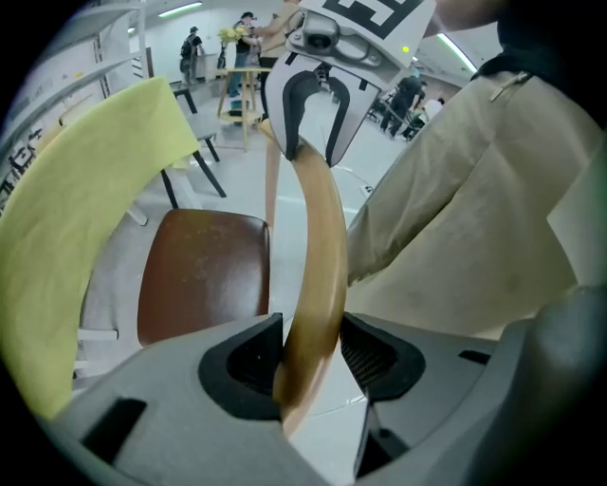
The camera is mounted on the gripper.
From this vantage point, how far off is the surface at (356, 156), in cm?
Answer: 165.1cm
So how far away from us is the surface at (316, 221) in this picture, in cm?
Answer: 11.6cm
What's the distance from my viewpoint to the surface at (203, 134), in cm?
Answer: 53.0cm
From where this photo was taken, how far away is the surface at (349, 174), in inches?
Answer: 55.4in
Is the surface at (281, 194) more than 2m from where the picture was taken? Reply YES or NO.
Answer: NO
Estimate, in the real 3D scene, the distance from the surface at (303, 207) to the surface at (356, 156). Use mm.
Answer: 1239mm
